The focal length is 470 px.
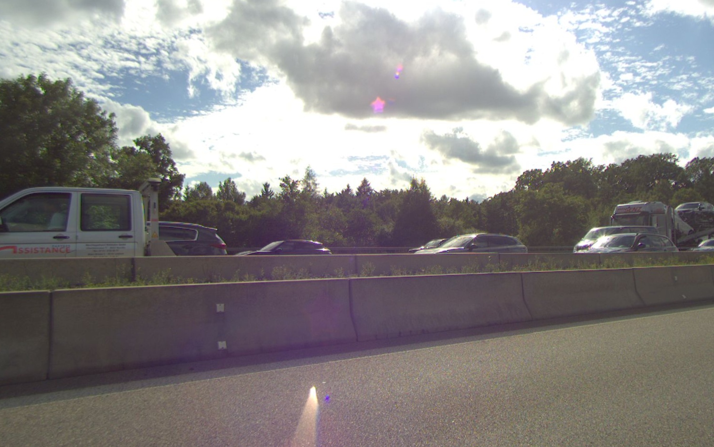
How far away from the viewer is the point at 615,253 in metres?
12.0

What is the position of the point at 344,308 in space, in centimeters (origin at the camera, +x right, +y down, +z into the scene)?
(-17, 113, 647)

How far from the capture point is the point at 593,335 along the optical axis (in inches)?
265

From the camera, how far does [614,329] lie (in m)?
7.26

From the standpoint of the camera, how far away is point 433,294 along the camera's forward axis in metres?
7.31

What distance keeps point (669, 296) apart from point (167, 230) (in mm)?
10639

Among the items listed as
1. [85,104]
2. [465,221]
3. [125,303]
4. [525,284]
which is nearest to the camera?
[125,303]

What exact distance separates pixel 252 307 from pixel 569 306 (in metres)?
6.02

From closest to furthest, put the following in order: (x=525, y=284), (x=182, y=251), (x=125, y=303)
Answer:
(x=125, y=303)
(x=182, y=251)
(x=525, y=284)

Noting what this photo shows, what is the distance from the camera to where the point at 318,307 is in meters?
6.27

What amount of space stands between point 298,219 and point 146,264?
2913 cm

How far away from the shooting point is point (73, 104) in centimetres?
3051

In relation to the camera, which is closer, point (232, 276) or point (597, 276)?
point (232, 276)

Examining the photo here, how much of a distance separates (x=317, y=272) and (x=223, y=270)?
55.7 inches

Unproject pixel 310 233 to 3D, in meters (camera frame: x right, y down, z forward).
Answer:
(-3.63, 0.77, 36.71)

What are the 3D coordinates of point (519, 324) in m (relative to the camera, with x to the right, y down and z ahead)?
(2.57, 1.54, 7.42)

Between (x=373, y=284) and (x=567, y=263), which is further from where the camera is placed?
(x=567, y=263)

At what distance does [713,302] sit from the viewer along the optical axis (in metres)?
10.1

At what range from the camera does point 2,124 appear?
26.9 meters

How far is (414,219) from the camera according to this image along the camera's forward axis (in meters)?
43.7

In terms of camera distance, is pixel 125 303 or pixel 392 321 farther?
pixel 392 321

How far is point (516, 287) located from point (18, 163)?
97.2 feet

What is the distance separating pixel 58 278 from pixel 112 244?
1711 millimetres
